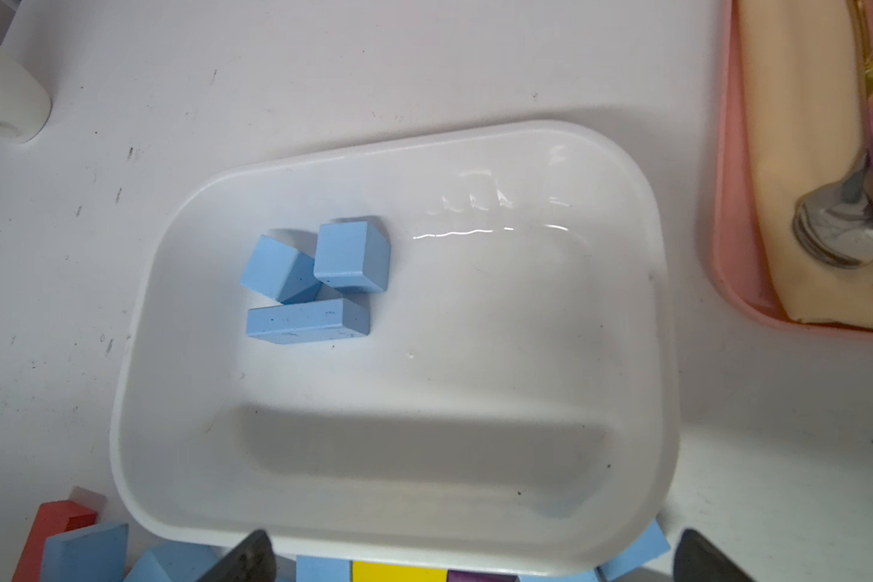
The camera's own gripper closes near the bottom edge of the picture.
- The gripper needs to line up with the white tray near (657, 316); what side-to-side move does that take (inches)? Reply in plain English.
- Relative to the jaws, the side-to-side position of the white tray near (657, 316) is 2.5 inches to the right.
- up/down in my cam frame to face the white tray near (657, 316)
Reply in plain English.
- In the gripper's camera frame, the direction toward the white tray near (657, 316) is up.
